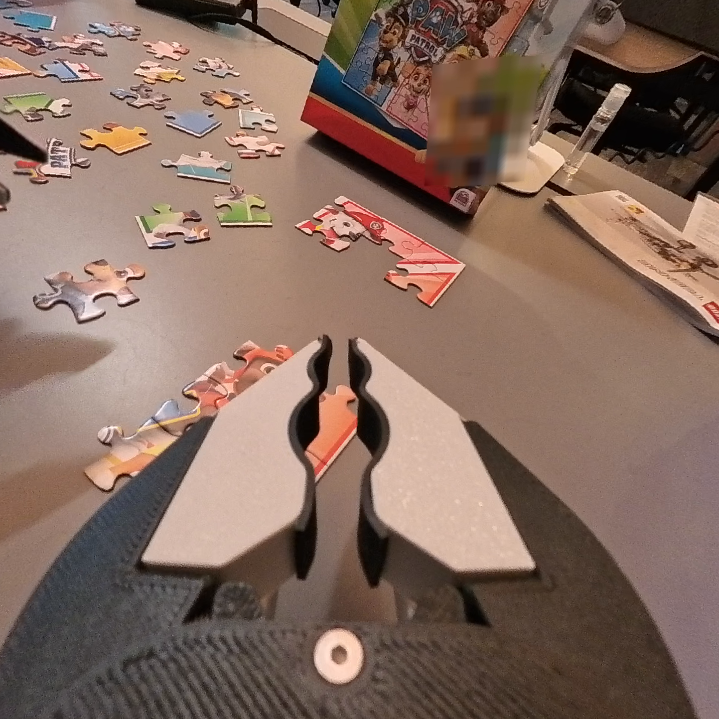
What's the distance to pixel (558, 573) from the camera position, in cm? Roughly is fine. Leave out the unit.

6

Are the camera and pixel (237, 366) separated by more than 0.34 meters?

no

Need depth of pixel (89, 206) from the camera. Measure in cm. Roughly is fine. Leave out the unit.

26

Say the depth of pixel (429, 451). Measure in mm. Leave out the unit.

86

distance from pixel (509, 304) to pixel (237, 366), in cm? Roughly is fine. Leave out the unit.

20

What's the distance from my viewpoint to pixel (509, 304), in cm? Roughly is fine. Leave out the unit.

30

